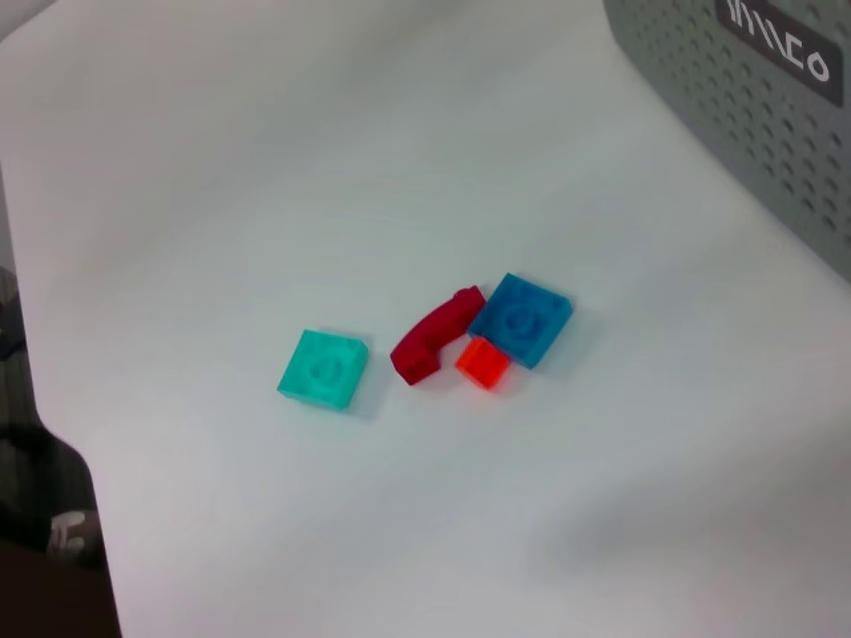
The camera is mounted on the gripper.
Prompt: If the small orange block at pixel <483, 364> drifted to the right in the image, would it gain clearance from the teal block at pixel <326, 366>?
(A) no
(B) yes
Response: (B)

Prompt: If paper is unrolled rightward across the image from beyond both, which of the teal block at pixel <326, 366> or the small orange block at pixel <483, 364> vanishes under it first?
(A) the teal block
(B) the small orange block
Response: (A)

